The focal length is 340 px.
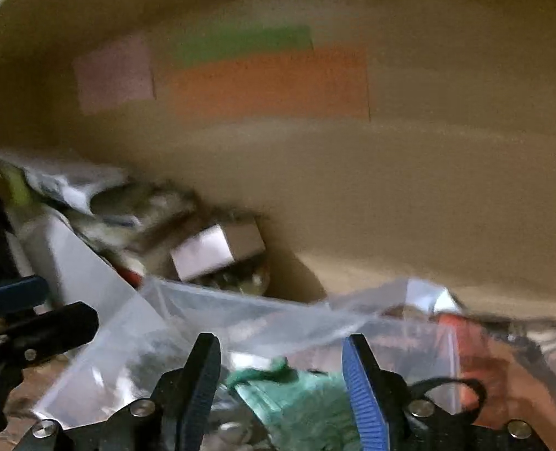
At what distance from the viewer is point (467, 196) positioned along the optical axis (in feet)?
0.881

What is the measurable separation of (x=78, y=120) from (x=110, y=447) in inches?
19.05

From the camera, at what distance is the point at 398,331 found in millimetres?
236

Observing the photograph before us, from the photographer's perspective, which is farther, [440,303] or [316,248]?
[316,248]

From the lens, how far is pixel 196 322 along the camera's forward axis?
0.316 m

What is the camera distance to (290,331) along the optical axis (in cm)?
30.5

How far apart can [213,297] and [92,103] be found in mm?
329

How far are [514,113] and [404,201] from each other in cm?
13.3

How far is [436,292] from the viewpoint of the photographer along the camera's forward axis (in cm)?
31.2

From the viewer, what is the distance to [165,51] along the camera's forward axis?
12.73 inches

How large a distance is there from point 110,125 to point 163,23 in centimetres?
16.0

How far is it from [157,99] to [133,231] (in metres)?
0.160

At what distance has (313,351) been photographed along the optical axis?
11.67 inches

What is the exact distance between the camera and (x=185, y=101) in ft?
1.128

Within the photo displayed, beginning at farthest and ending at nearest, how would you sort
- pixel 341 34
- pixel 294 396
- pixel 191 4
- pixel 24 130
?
pixel 24 130
pixel 191 4
pixel 341 34
pixel 294 396

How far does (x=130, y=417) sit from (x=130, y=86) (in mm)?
391

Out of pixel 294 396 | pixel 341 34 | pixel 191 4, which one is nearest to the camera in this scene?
pixel 294 396

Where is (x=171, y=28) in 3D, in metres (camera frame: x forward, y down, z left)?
(0.308, -0.214, 0.113)

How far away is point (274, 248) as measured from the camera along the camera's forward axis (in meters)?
0.382

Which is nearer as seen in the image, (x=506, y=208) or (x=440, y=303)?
(x=506, y=208)

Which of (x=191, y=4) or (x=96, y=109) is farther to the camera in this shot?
(x=96, y=109)

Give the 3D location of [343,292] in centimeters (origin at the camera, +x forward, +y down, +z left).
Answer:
(36.9, 7.5, -7.3)

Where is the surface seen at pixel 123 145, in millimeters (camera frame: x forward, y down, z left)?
(406, -109, 202)
